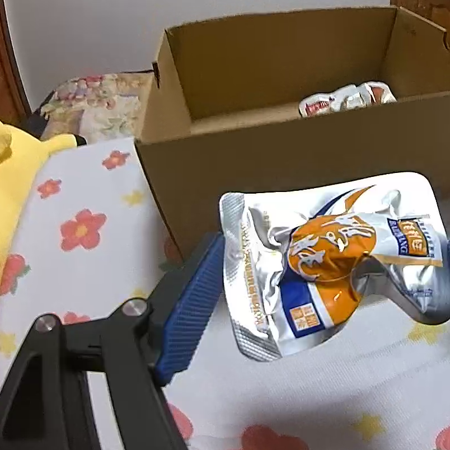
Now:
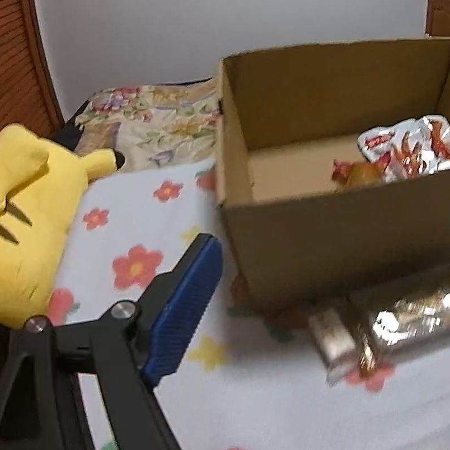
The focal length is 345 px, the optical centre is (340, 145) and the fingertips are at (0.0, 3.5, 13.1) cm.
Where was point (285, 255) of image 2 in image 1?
[201, 198]
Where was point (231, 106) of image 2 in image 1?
[171, 72]
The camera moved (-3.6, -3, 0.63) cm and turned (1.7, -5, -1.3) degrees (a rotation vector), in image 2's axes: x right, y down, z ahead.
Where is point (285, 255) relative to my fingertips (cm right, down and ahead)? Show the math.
Match in image 1: (201, 198)
Lens distortion: too large to triangulate
Depth by eye ≈ 20.5 cm
Right of the camera ≈ -3.5 cm
Down from the camera ≈ 6.8 cm
From the fingertips = (right, down, depth) - fingertips = (-3.5, 6.8, 20.5) - (0.0, 3.5, 13.1) = (-3.5, 3.3, 7.4) cm
If I closed now, would that point be between the fingertips? no
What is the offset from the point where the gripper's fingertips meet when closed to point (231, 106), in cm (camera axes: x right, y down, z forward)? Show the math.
Match in image 1: (171, 72)
Lens distortion: too large to triangulate
Depth by eye ≈ 34.2 cm
Right of the camera ≈ -11.3 cm
Down from the camera ≈ -4.1 cm
From the fingertips = (right, down, depth) - fingertips = (-11.3, -4.1, 34.2) - (0.0, 3.5, 13.1) = (-11.3, -7.6, 21.1) cm
If I closed now, would that point be between the fingertips? no
